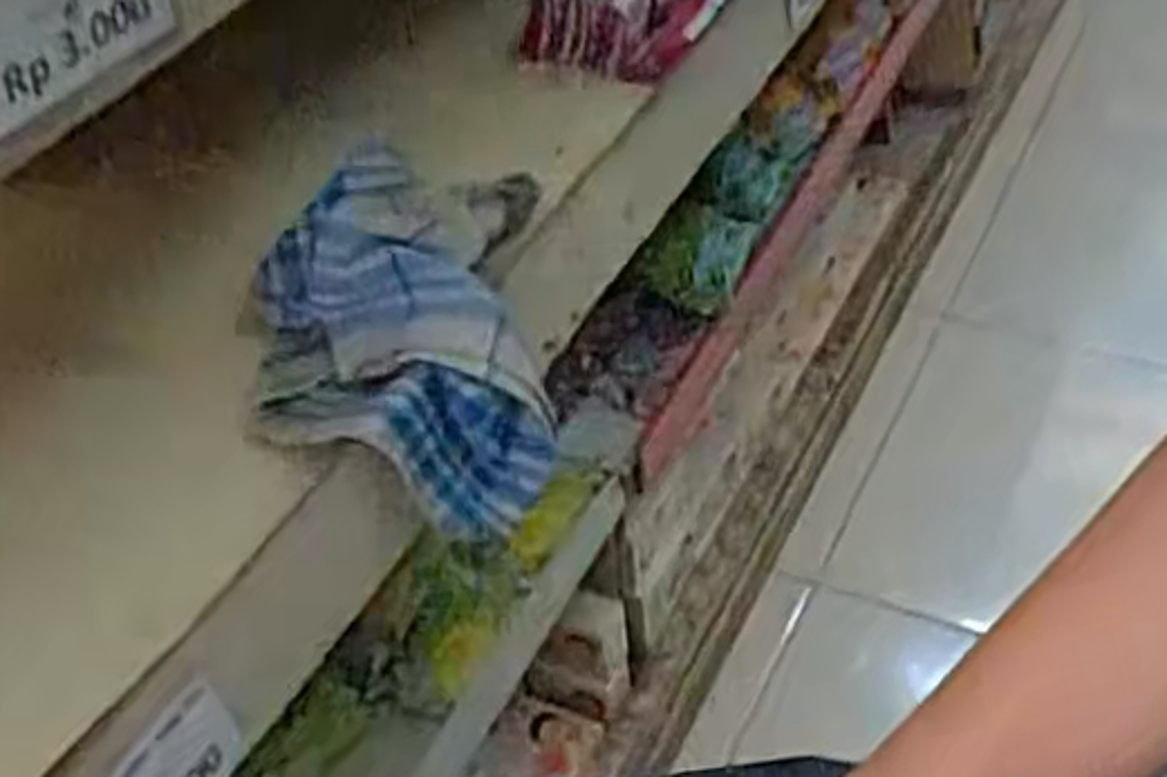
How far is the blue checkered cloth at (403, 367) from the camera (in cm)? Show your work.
Opposite edges: (470, 182), (468, 541)
Physical span: about 18.6 cm
Apparent span = sqrt((470 - 468)^2 + (541 - 182)^2) = 359 px
Focal length: about 1400 px
Depth = focal length * physical span / apparent span = 1400 * 18.6 / 359 = 72.5 cm
